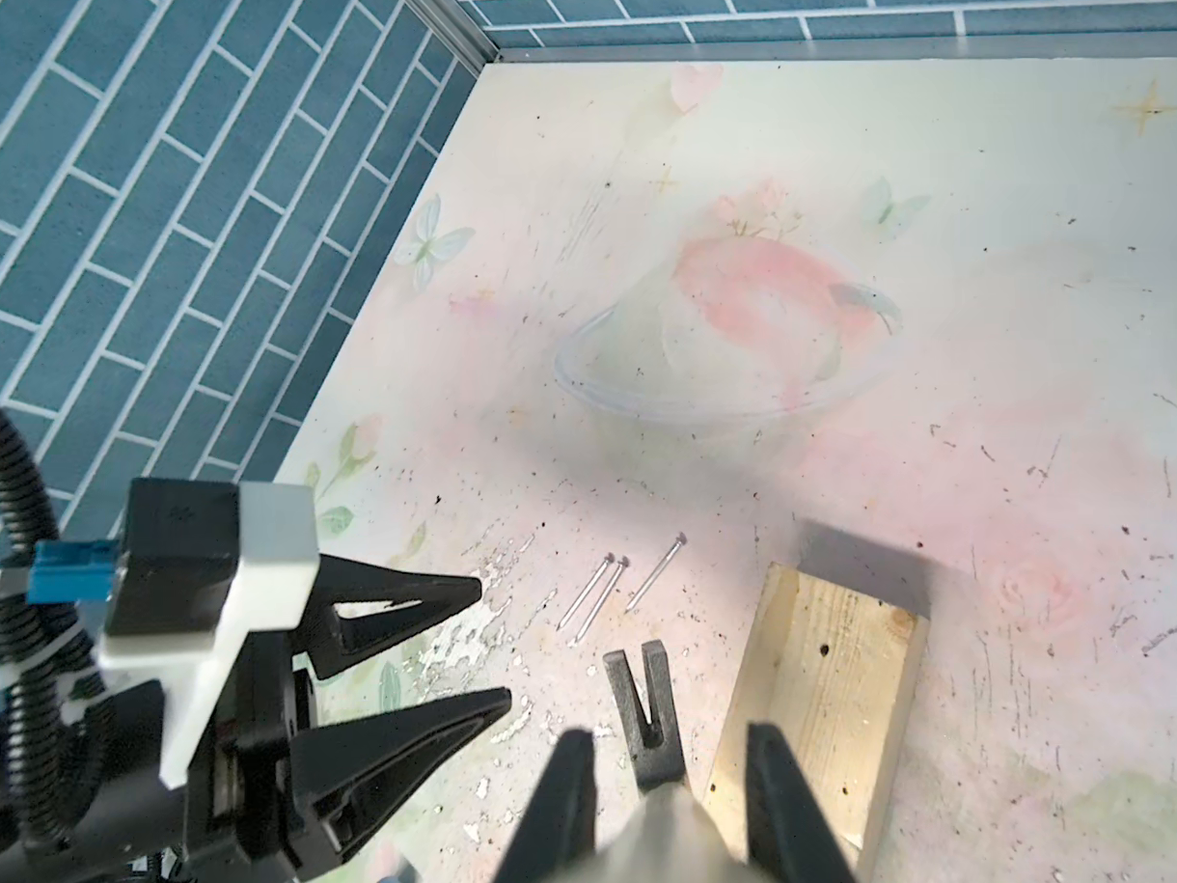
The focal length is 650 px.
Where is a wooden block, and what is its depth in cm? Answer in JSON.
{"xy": [834, 648], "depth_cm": 32.9}
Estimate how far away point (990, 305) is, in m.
0.391
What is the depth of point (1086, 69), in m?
0.410
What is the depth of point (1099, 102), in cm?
39.9
